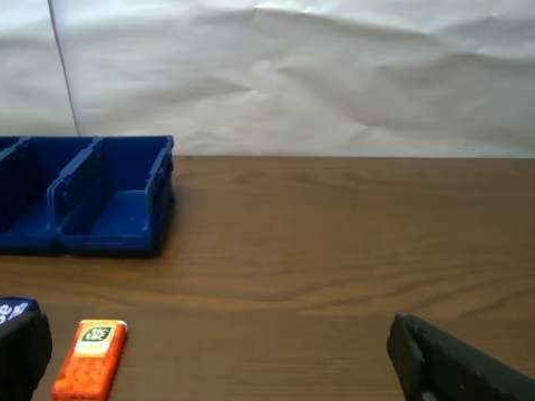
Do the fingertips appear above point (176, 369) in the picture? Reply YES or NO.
YES.
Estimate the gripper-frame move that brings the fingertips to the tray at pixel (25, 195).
Left 10.1 in; down 5.3 in; forward 13.1 in.
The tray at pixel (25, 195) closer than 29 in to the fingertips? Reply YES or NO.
YES.
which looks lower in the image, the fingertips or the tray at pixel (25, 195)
The fingertips.
